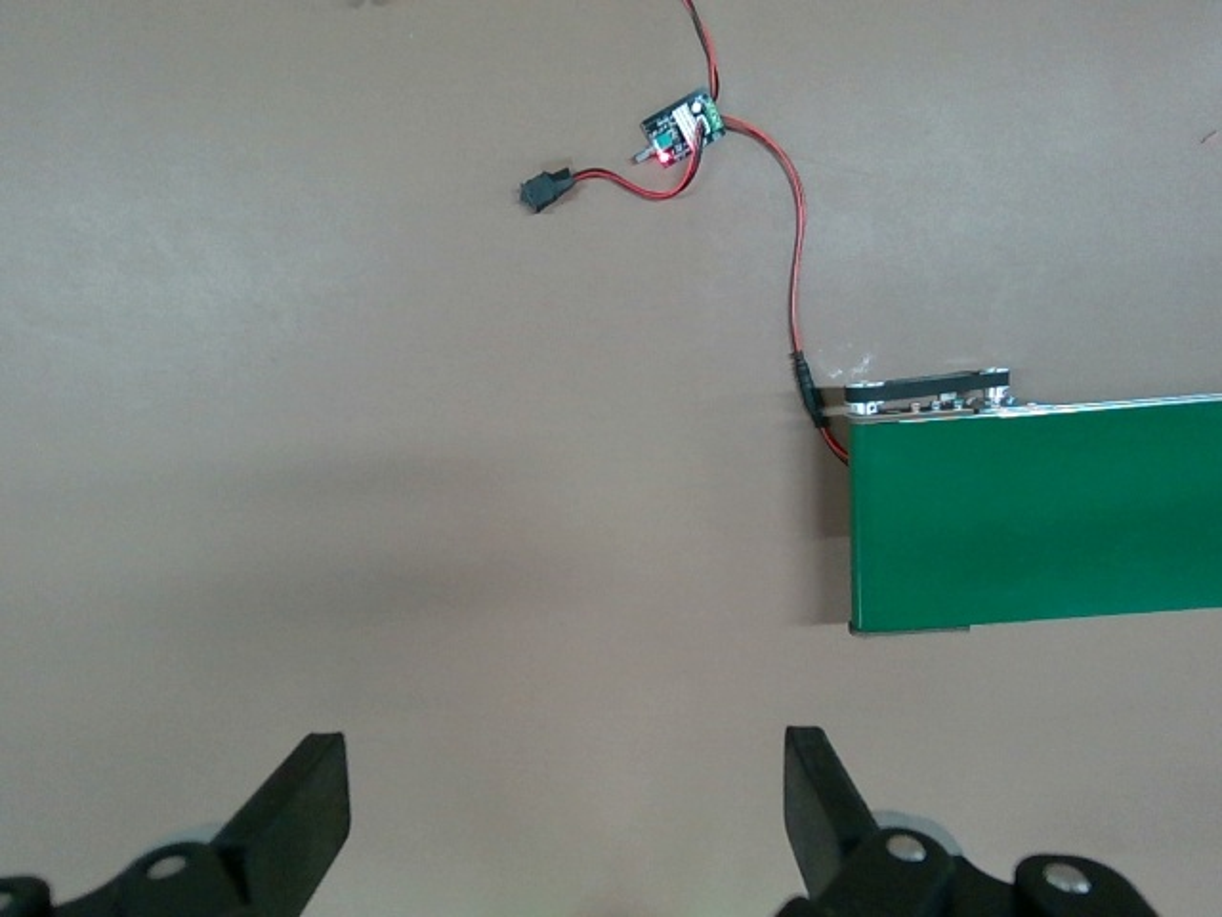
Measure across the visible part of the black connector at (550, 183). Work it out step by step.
Real size: about 3.8 cm
Edges: (524, 202), (568, 171)
Apparent size = sqrt((568 - 524)^2 + (202 - 171)^2) = 54 px
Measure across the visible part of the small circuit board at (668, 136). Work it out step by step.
Real size: about 6.3 cm
Edges: (635, 155), (717, 109)
Apparent size = sqrt((717 - 635)^2 + (155 - 109)^2) = 94 px
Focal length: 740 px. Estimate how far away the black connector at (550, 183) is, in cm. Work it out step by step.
Distance = focal length * real size / apparent size = 740 * 3.8 / 54 = 52.1 cm
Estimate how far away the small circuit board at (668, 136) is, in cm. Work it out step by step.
Distance = focal length * real size / apparent size = 740 * 6.3 / 94 = 49.6 cm
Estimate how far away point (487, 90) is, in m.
0.517
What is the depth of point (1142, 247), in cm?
53.1
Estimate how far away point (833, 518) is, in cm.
57.5
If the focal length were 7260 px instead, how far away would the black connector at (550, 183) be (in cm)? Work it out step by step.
Distance = focal length * real size / apparent size = 7260 * 3.8 / 54 = 510.9 cm
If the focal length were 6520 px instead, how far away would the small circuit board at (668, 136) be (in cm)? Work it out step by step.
Distance = focal length * real size / apparent size = 6520 * 6.3 / 94 = 437.0 cm
